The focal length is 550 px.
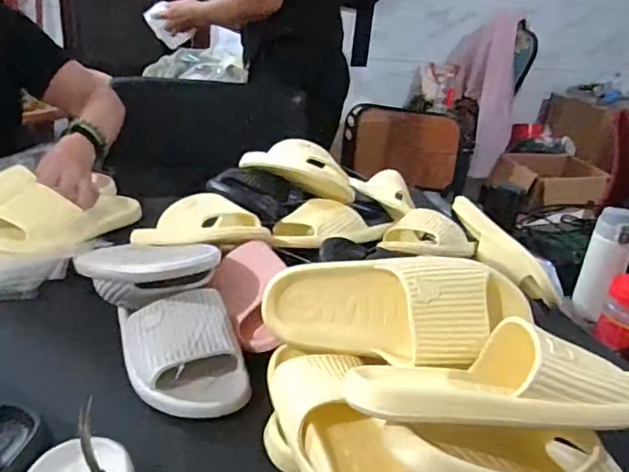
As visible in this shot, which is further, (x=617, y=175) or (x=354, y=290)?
(x=617, y=175)

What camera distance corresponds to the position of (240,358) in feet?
1.936

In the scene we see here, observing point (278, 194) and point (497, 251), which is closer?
point (497, 251)

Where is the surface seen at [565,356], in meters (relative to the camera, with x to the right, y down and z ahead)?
(0.192, 0.092, 0.409)

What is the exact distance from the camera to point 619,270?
34.94 inches

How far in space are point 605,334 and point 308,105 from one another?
1.117 meters

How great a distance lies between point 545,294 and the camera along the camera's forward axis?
0.760 metres

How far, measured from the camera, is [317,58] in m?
1.651

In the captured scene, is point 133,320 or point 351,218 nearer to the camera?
point 133,320

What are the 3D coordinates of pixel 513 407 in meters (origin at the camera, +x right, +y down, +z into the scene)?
(0.145, 0.125, 0.391)

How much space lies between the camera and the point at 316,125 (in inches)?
67.80

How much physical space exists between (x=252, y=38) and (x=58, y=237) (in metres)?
1.121

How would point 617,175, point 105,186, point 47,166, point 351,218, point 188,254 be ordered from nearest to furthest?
point 188,254, point 351,218, point 47,166, point 105,186, point 617,175

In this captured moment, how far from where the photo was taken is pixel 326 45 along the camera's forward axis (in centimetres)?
163.3

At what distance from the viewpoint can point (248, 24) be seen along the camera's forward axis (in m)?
1.676

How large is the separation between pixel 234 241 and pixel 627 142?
2.078 metres

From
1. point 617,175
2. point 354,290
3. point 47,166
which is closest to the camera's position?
point 354,290

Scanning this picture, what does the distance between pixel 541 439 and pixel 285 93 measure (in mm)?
1384

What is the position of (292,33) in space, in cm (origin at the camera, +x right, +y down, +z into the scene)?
(-6.4, -60.7, 164.3)

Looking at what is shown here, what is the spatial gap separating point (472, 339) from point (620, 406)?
0.134 metres

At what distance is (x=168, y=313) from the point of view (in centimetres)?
60.0

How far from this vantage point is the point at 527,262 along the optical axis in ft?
2.560

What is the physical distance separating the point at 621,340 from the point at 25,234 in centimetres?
91.0
